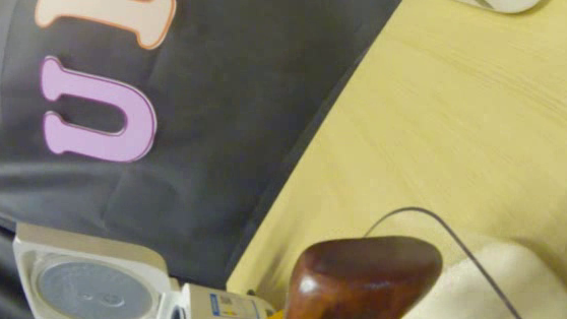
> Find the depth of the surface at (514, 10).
Approx. 21.6 cm
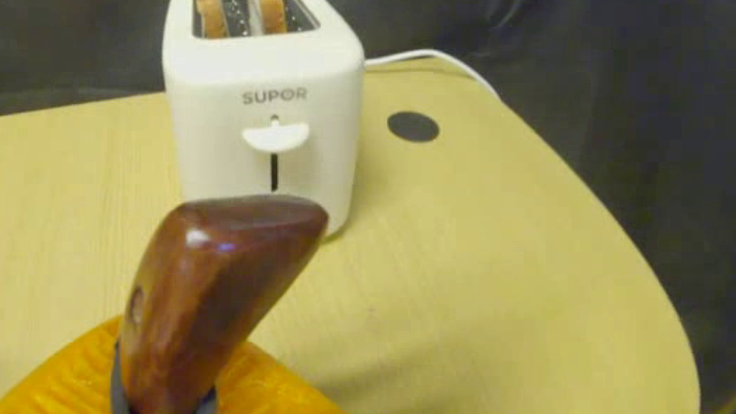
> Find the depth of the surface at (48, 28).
Approx. 44.5 cm
